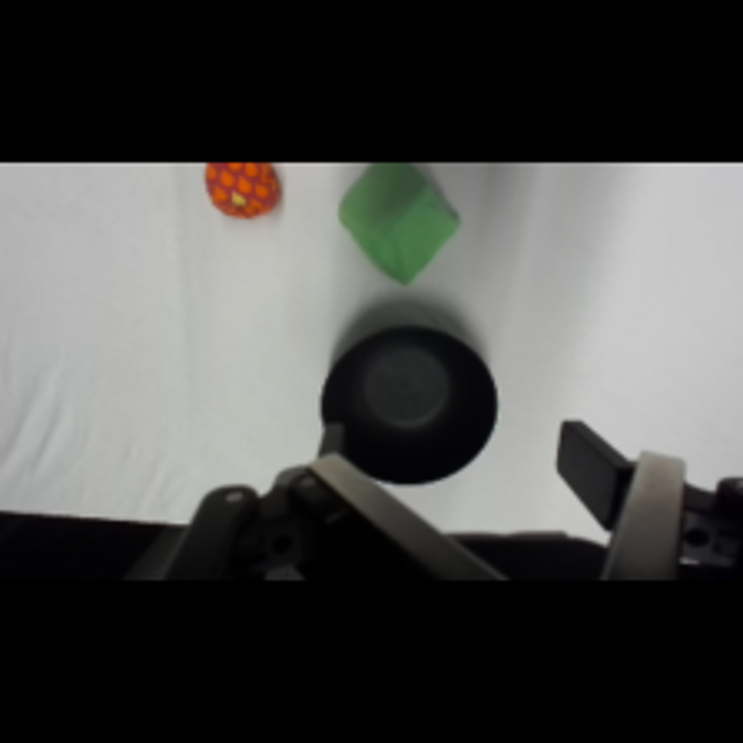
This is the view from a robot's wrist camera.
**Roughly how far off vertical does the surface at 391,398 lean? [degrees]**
87 deg

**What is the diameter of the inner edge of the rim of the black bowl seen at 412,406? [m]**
0.16 m

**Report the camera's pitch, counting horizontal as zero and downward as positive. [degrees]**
70 deg

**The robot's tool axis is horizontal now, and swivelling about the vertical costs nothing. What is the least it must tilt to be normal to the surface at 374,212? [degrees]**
58 deg

